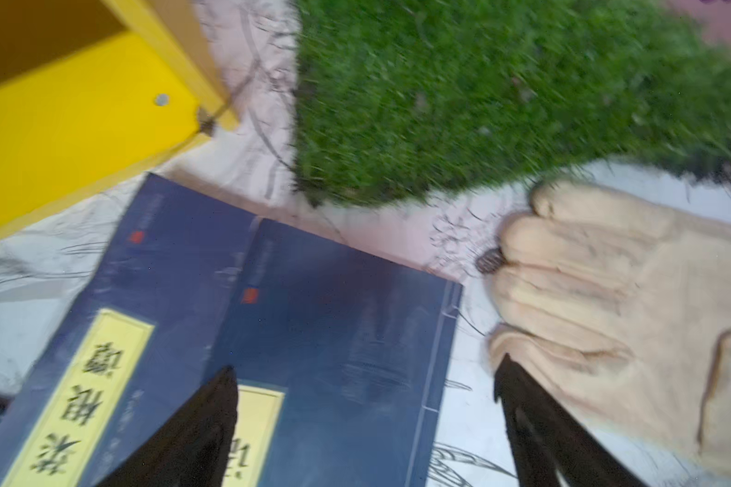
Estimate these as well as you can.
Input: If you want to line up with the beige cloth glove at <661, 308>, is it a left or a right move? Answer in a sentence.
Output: Measured against the claw, the beige cloth glove at <661, 308> lies right.
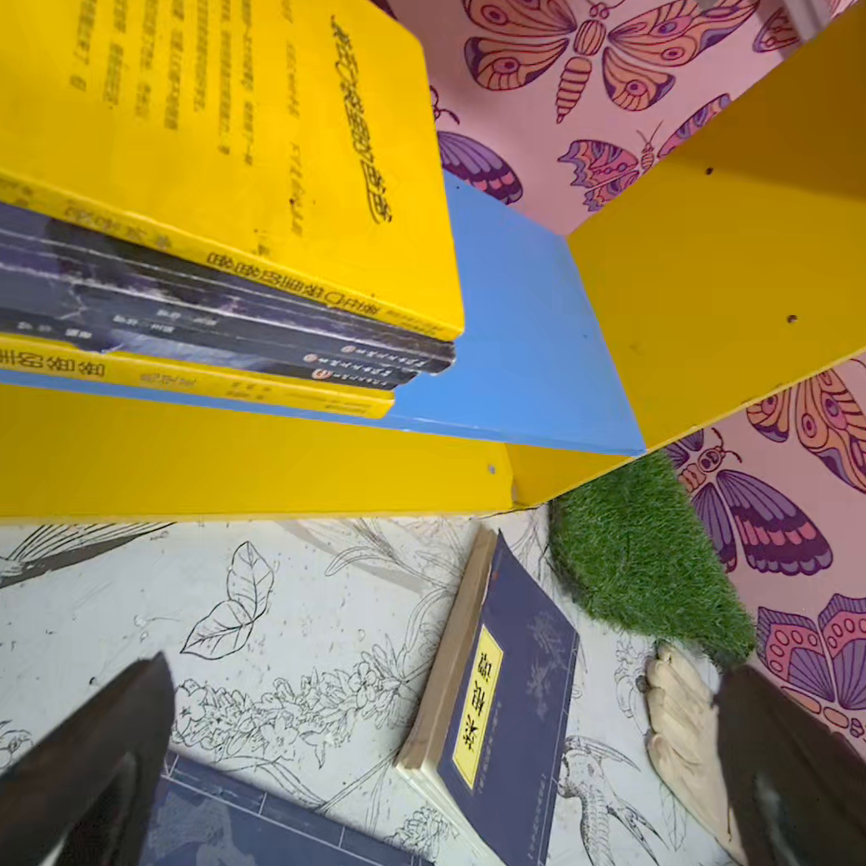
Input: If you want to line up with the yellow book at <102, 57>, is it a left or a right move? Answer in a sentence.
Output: Measured against the claw, the yellow book at <102, 57> lies left.
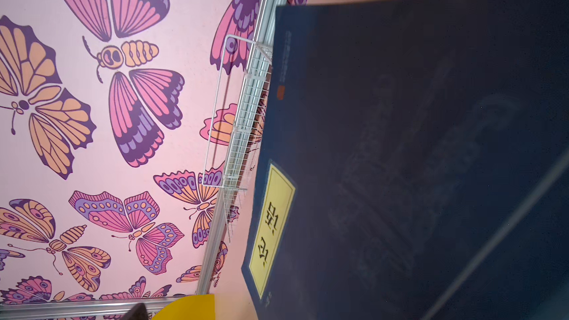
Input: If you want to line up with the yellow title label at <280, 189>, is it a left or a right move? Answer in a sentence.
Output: Measured against the claw, the yellow title label at <280, 189> lies right.
